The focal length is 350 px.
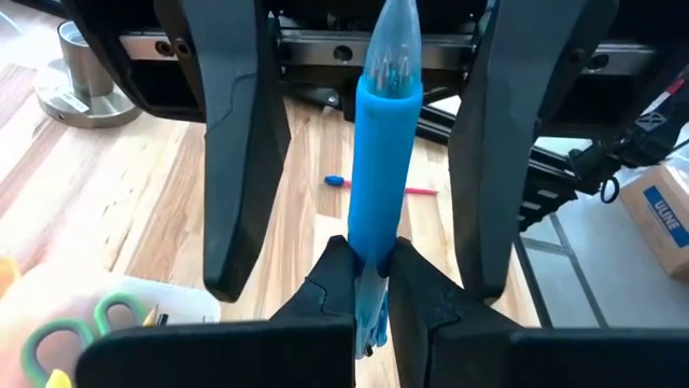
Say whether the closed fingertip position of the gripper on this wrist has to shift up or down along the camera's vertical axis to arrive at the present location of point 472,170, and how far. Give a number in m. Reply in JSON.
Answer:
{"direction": "up", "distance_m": 0.025}

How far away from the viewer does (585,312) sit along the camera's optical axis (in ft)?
6.142

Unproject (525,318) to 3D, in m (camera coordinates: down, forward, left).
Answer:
(0.158, 0.451, -0.233)

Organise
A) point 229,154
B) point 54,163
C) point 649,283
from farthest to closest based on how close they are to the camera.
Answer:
point 649,283
point 54,163
point 229,154

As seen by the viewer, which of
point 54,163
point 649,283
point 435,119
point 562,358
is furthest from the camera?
point 649,283

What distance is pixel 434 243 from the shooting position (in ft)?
1.525

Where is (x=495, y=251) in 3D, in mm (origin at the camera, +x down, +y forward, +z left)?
(11, 70, -30)

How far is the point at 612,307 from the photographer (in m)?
1.984

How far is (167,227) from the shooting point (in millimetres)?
332

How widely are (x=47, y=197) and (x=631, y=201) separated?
11.743 feet

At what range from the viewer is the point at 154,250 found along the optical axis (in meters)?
0.316

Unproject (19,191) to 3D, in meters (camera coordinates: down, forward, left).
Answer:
(-0.005, 0.298, 0.283)

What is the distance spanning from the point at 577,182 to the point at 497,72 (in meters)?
0.754

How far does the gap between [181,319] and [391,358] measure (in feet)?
0.656

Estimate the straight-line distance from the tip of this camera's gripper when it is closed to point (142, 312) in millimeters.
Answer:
243

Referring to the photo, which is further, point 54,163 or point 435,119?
point 435,119

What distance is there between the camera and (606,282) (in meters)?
2.102

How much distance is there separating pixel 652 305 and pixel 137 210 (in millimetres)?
2876

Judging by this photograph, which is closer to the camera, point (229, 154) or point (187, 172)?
point (229, 154)

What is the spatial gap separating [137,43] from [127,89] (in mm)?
19

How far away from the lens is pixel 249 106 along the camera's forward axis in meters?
0.083

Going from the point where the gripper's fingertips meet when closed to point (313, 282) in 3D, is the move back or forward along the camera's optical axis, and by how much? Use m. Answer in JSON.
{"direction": "back", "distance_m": 0.035}

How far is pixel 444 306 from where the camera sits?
65 mm

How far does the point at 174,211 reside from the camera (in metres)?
0.345

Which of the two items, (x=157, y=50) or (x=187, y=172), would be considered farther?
(x=187, y=172)

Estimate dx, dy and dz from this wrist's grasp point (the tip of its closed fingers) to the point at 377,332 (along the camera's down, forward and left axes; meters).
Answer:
(0.024, 0.002, 0.000)

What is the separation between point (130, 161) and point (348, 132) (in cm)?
28.9
